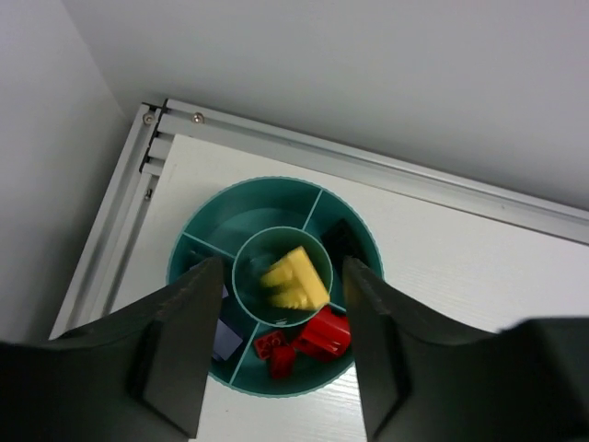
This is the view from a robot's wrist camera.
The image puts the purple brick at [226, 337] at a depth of twenty-six centimetres.
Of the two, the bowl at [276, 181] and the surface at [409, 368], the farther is the bowl at [276, 181].
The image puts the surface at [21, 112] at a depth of twenty-nine centimetres.
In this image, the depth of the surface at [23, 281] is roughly thirty-five centimetres.
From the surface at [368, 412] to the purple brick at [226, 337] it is seventeen centimetres.
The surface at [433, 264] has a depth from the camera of thirty-six centimetres.
